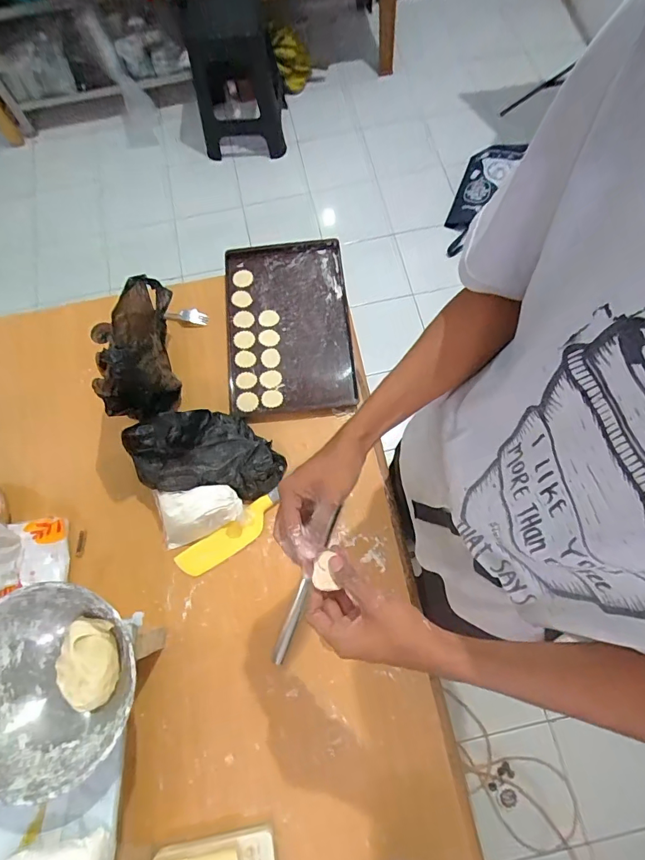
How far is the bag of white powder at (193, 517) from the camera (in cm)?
73.6
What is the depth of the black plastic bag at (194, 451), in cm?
73.1
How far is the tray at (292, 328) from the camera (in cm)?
86.2
